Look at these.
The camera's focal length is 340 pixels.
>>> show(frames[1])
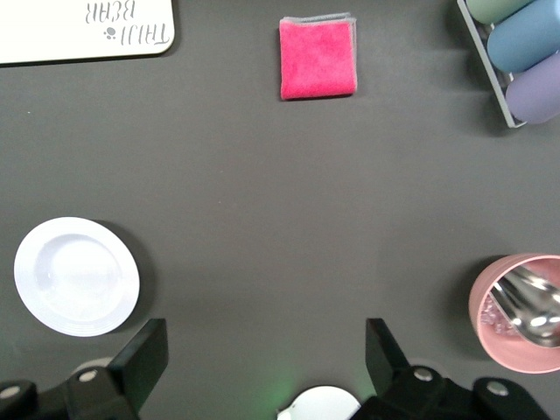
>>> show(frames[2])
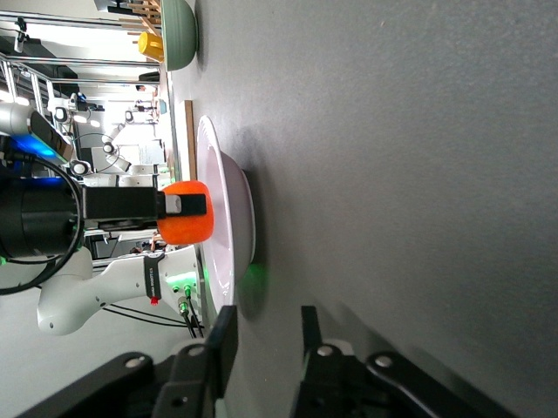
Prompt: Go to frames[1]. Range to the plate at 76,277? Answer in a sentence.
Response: Seen from the camera, the plate at 76,277 lies at a depth of 615 mm.

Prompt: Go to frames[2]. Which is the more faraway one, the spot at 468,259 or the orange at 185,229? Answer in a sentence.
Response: From the camera's viewpoint, the farther of the spot at 468,259 and the orange at 185,229 is the orange at 185,229.

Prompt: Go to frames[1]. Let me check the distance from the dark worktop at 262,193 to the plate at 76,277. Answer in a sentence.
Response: The segment joining the dark worktop at 262,193 and the plate at 76,277 has a length of 376 mm.

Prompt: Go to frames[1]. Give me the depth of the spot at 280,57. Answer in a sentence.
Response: The camera sees the spot at 280,57 at a depth of 545 mm.

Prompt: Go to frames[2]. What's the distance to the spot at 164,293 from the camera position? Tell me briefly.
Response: The spot at 164,293 sits 907 mm from the camera.

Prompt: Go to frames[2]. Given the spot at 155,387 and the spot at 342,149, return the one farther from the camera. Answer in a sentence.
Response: Between the spot at 342,149 and the spot at 155,387, the one that lies farther from the camera is the spot at 342,149.

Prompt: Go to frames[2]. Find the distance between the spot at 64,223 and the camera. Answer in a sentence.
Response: Seen from the camera, the spot at 64,223 lies at a depth of 311 mm.

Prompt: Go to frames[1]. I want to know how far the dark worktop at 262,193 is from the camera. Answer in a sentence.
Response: Seen from the camera, the dark worktop at 262,193 lies at a depth of 586 mm.

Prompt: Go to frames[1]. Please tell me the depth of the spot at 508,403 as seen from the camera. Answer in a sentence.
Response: The estimated depth of the spot at 508,403 from the camera is 89 mm.

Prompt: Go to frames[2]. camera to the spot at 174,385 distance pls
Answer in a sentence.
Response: The z-distance from the camera to the spot at 174,385 is 93 mm.

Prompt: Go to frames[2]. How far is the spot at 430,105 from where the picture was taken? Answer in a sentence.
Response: From the lens, the spot at 430,105 is about 109 mm away.

